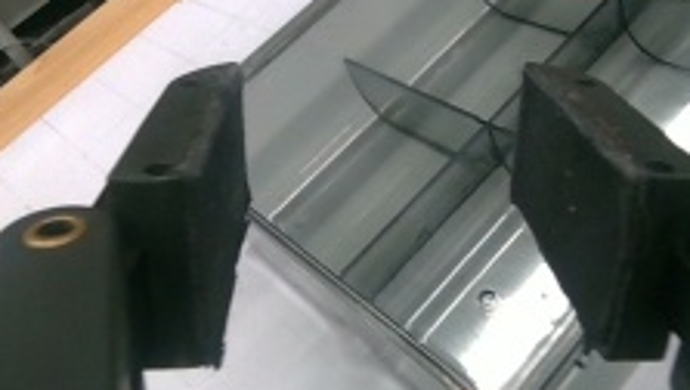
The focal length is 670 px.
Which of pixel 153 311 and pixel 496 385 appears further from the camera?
pixel 496 385

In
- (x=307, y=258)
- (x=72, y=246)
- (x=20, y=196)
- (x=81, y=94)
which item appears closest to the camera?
(x=72, y=246)

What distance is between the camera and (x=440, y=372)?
119 millimetres

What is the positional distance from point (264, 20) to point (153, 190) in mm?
228

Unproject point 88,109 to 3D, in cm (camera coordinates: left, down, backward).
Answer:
(11.5, -3.8, -29.9)

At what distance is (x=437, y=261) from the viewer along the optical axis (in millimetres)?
180

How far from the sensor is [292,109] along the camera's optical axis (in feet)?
0.671

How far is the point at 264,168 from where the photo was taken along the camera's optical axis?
207mm

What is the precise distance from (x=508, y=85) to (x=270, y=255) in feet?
0.304

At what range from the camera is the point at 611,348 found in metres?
0.087

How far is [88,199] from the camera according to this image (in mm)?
259

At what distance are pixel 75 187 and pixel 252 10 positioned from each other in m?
0.109

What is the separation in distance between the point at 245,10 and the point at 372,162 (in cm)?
12.8

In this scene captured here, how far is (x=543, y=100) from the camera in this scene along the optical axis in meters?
0.103

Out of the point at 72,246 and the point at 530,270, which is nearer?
the point at 72,246

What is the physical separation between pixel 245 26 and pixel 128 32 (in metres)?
0.110

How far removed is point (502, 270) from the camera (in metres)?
0.173

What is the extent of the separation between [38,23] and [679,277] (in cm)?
171.6

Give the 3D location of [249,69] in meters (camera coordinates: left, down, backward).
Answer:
(0.027, -0.036, -0.190)

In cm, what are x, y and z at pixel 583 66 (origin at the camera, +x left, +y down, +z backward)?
(-7.2, -3.9, -20.1)

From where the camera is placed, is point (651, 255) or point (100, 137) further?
point (100, 137)

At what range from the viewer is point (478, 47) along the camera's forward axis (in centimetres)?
22.9

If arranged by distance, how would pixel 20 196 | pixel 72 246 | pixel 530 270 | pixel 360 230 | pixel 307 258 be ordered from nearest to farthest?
pixel 72 246 → pixel 307 258 → pixel 530 270 → pixel 360 230 → pixel 20 196
